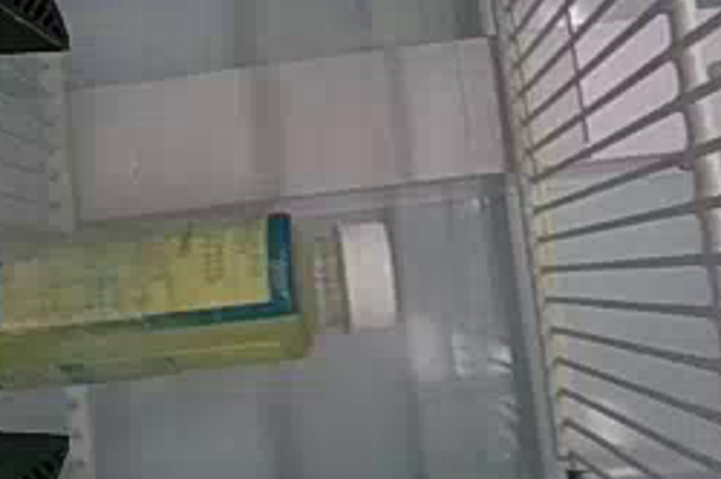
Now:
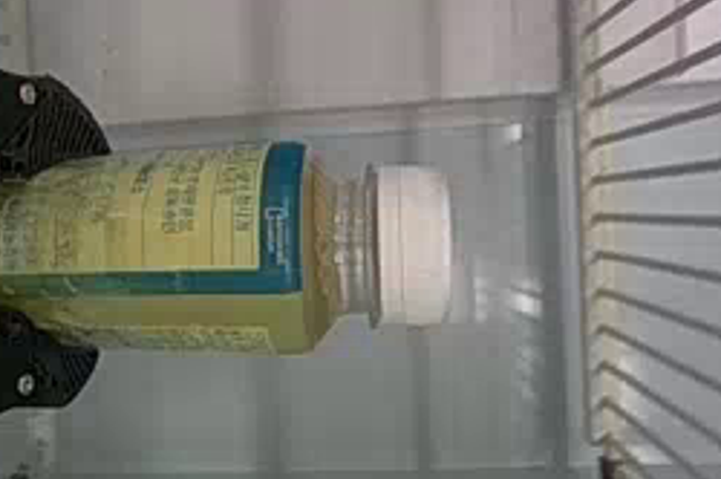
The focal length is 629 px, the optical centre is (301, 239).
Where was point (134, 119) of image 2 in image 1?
[167, 208]
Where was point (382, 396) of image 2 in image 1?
[381, 435]
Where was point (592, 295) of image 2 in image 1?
[547, 334]
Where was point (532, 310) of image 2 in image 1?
[501, 351]
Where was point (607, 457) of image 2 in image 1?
[573, 469]
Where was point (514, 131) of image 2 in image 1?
[474, 205]
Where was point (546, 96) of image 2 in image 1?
[496, 176]
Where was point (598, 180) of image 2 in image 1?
[542, 240]
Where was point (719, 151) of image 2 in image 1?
[637, 212]
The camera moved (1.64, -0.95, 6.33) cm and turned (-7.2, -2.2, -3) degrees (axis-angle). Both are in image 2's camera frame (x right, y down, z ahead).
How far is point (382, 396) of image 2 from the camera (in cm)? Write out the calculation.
Same point in image 1: (381, 435)
Lens distortion: small
With the camera's turn undone = (381, 435) rotated by (7.2, 2.2, 3) degrees = (395, 356)
Shift in y = 356 - 396 = -40 px
Pixels from centre = 356 - 239 = 117 px
Depth = (focal length * move down - pixels from centre * move ahead) / shift = (629 * (-0.95) - 117 * 6.33) / (-40) = (-597.55 - 740.61) / (-40) = -1338.16 / (-40) = 33.5 cm
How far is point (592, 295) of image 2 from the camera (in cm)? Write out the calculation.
Same point in image 1: (547, 334)
Lens distortion: small
With the camera's turn undone = (547, 334) rotated by (7.2, 2.2, 3) degrees = (569, 268)
Shift in y = 268 - 295 = -27 px
Pixels from centre = 268 - 239 = 29 px
Depth = (focal length * move down - pixels from centre * move ahead) / shift = (629 * (-0.95) - 29 * 6.33) / (-27) = (-597.55 - 183.57) / (-27) = -781.12 / (-27) = 28.9 cm
